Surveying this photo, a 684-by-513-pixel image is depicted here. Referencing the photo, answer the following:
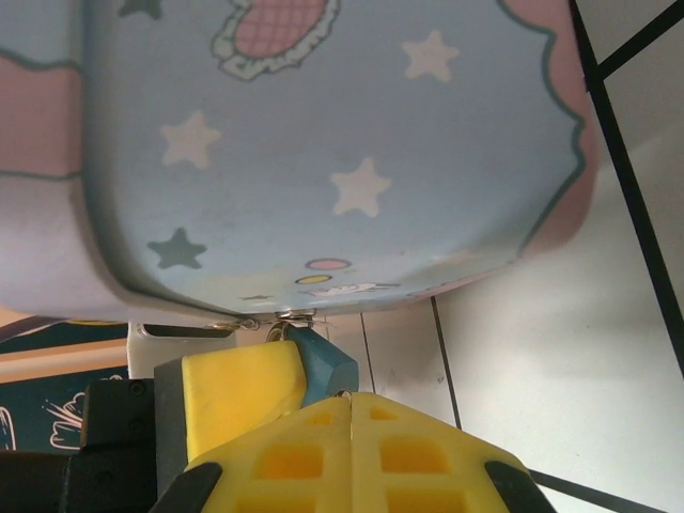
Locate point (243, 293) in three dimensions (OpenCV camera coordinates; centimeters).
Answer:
(-2.0, 0.6, 8.4)

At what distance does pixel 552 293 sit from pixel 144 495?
150mm

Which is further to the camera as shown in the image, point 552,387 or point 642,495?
point 552,387

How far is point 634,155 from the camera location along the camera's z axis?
0.299ft

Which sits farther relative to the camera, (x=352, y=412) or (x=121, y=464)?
(x=121, y=464)

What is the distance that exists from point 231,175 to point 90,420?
0.14m

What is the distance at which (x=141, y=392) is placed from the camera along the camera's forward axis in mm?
164

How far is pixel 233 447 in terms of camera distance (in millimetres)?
68

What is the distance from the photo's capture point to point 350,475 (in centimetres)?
6.0

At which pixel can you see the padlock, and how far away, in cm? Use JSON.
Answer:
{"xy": [326, 363], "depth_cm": 11.6}

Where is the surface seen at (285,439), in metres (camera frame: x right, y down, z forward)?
(-0.009, 0.030, 0.071)

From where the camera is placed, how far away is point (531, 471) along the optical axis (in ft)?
0.43

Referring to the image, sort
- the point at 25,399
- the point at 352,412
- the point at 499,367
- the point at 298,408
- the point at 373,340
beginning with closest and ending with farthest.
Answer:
the point at 352,412 < the point at 298,408 < the point at 499,367 < the point at 373,340 < the point at 25,399

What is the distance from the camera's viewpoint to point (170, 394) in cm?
12.7

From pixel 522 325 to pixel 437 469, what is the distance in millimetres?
75

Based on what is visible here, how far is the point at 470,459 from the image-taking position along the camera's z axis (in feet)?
0.21

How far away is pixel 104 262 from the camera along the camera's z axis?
0.06m

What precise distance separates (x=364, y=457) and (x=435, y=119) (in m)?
0.05
